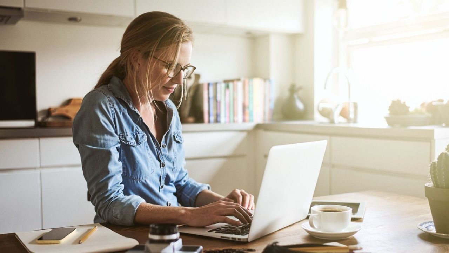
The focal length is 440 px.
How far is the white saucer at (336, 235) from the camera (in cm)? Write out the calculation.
Edge pixels: (302, 228), (361, 228)
Real span across the view ≈ 13.2 cm
Span in pixels = 361 - 302 = 59 px
Depth = focal length · real span / span in pixels = 440 · 13.2 / 59 = 98.4 cm
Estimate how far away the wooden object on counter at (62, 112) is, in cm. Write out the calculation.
Edge pixels: (38, 125), (82, 98)
Real span across the view ≈ 35.1 cm
Span in pixels = √((82 - 38)² + (125 - 98)²) = 52 px
Depth = focal length · real span / span in pixels = 440 · 35.1 / 52 = 297.0 cm
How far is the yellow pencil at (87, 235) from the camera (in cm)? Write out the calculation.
Edge pixels: (78, 243), (96, 225)
Real span across the view ≈ 5.8 cm
Span in pixels = √((96 - 78)² + (243 - 225)²) = 25 px
Depth = focal length · real span / span in pixels = 440 · 5.8 / 25 = 102.1 cm
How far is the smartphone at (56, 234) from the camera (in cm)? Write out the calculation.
Edge pixels: (36, 241), (76, 228)
Real span across the view ≈ 9.2 cm
Span in pixels = √((76 - 36)² + (241 - 228)²) = 42 px
Depth = focal length · real span / span in pixels = 440 · 9.2 / 42 = 96.4 cm
